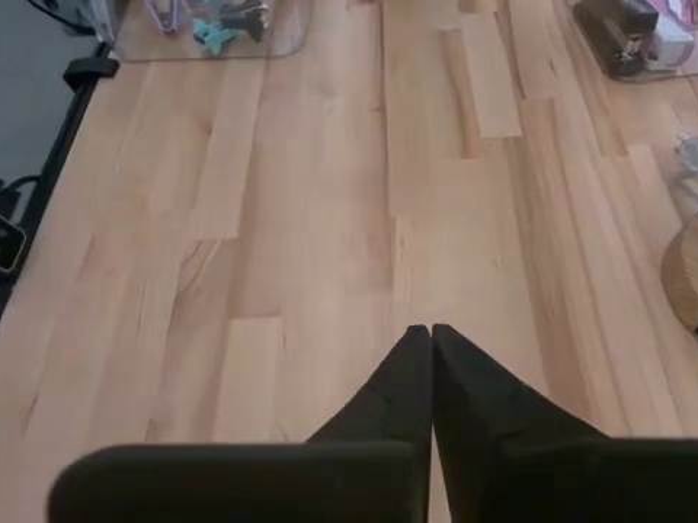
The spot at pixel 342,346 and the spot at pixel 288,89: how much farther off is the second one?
16 centimetres

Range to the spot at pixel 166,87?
55 centimetres

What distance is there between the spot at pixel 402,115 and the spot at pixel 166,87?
27 centimetres

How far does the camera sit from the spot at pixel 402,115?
49 centimetres

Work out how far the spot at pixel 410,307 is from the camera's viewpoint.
38 centimetres

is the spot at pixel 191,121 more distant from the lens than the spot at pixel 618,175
yes

